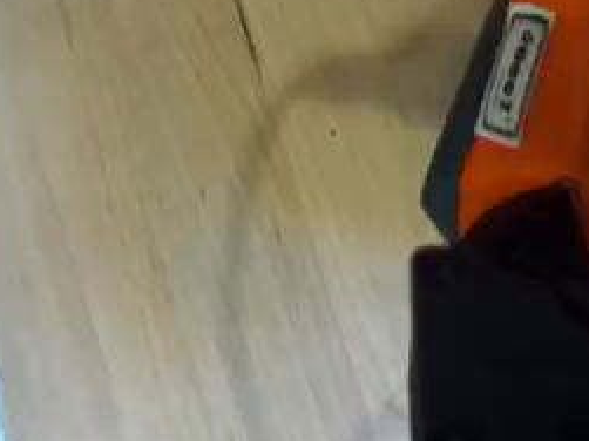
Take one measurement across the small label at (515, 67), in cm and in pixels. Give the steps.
Real size ≈ 3.8 cm
Endpoints: (494, 143), (533, 5)
Size in the image = √((533 - 494)² + (143 - 5)²) = 143 px
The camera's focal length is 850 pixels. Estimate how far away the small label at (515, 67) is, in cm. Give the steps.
Distance from the camera = focal length × real size / size in the image = 850 × 3.8 / 143 = 22.6 cm
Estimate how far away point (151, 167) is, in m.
0.305
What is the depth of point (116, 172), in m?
0.308
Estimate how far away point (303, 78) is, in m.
0.291
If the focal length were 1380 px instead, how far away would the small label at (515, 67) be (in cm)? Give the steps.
Distance from the camera = focal length × real size / size in the image = 1380 × 3.8 / 143 = 36.7 cm
